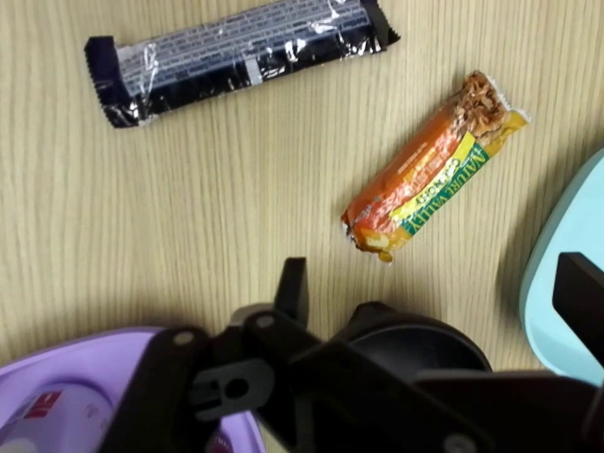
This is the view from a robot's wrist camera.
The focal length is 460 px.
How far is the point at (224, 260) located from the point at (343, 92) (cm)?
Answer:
~12.6 cm
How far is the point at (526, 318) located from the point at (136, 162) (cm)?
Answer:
~26.4 cm
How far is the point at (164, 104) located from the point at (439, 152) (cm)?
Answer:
~15.2 cm
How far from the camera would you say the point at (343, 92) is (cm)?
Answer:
~27.0 cm
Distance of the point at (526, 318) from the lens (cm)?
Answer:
~29.6 cm
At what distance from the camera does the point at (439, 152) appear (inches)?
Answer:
~10.0 in
